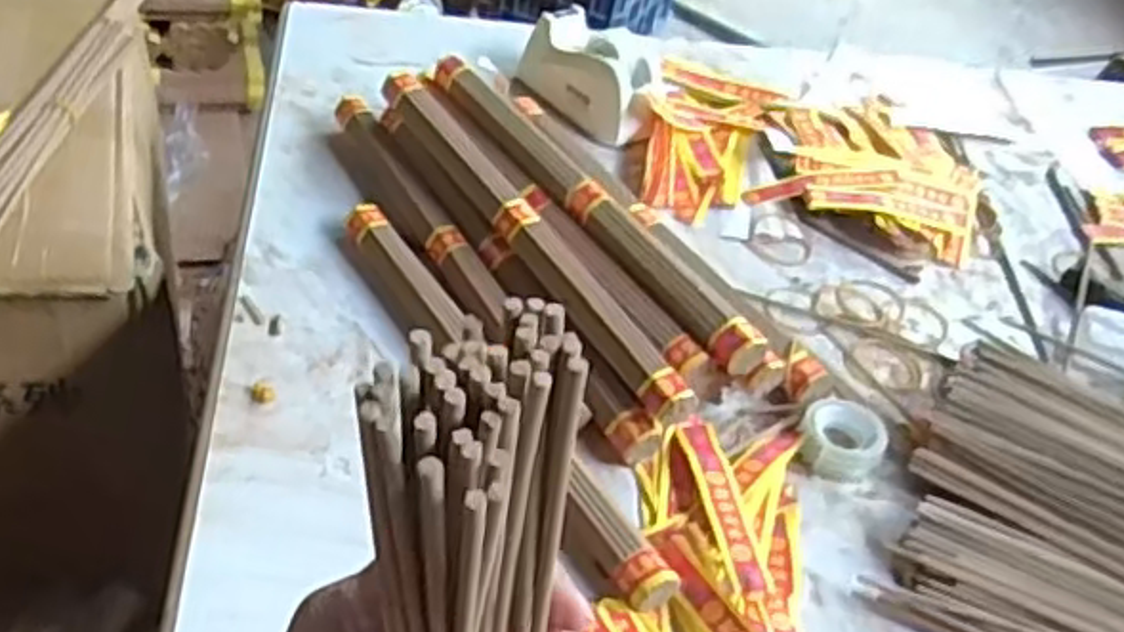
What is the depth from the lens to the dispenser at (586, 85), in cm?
83.1
